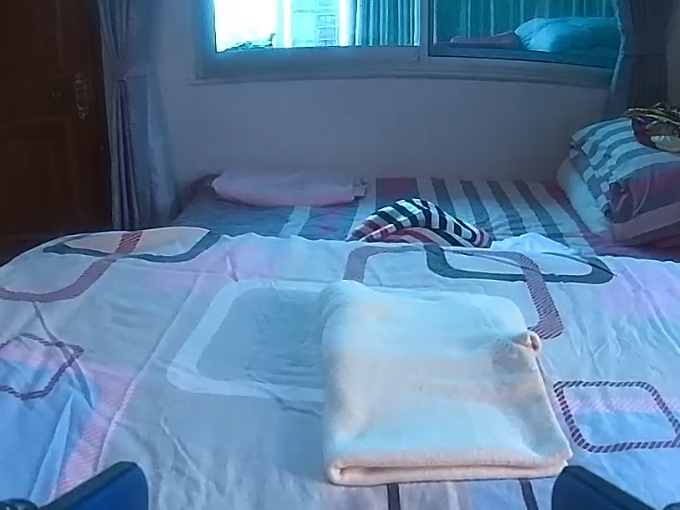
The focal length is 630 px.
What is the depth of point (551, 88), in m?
2.125
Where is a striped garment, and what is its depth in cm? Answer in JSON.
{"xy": [423, 221], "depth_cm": 130.5}
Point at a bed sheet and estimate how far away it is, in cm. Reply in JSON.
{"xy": [34, 424], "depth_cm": 47.2}
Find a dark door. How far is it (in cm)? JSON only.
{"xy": [17, 46], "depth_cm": 207.5}
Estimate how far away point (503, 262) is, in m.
0.817
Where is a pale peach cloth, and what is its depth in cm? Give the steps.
Position in the image: (436, 390)
Edges: (322, 383), (545, 377)
Apparent size = √((545 - 322)² + (383 - 377)²) = 223 px
Actual size ≈ 18.4 cm
Distance = focal length · actual size / apparent size = 630 · 18.4 / 223 = 52.0 cm
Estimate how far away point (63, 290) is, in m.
0.705
